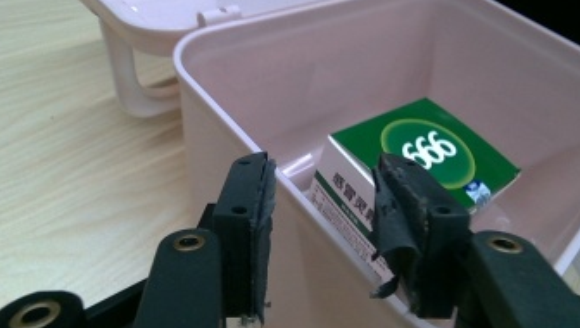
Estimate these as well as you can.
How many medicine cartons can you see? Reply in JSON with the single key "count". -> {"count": 1}
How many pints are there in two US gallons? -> 16 pints
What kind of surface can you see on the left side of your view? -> It is a light-coloured surface with a wood-grain look.
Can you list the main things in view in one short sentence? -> I can see a pale pink plastic bin with its lid open, a green and white carton inside it, and the two dark fingers of my gripper.
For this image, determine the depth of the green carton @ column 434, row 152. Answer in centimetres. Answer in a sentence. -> The depth of the green carton @ column 434, row 152 is 20.5cm.
